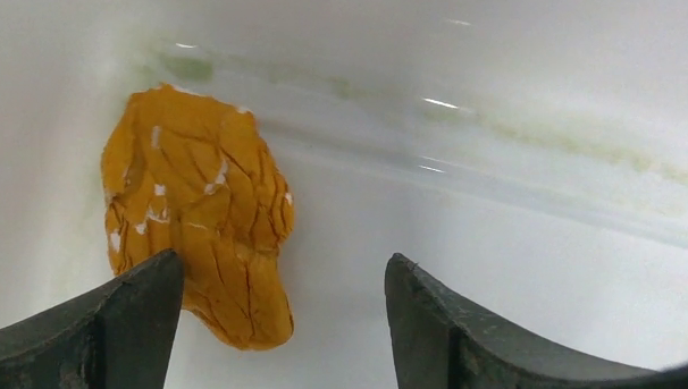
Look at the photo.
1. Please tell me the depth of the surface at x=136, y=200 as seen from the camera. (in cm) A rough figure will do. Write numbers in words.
fourteen centimetres
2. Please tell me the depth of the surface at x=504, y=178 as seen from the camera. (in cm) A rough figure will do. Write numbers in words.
seventeen centimetres
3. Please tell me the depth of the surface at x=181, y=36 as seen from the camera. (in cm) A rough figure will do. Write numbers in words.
sixteen centimetres
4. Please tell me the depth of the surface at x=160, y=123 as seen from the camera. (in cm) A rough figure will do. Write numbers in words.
fourteen centimetres
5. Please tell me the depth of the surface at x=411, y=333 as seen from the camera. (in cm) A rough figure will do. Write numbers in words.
eleven centimetres
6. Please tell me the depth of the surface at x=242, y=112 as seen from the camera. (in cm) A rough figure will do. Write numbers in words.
fourteen centimetres
